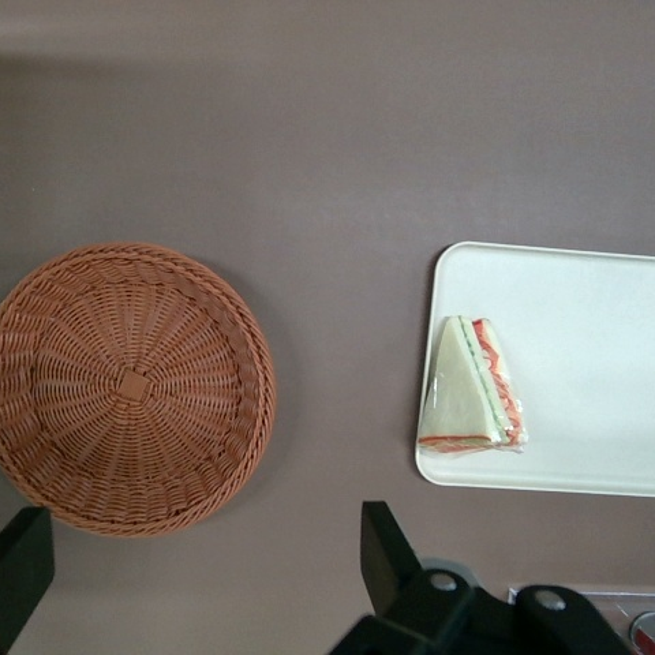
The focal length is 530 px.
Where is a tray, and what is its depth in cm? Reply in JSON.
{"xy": [605, 333], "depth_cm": 57.3}
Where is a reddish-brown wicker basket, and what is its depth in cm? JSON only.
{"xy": [126, 385], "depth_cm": 55.4}
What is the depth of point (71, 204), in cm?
54.6
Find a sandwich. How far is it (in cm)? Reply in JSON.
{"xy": [471, 412], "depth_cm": 50.2}
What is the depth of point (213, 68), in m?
0.534
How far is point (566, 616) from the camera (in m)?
0.093
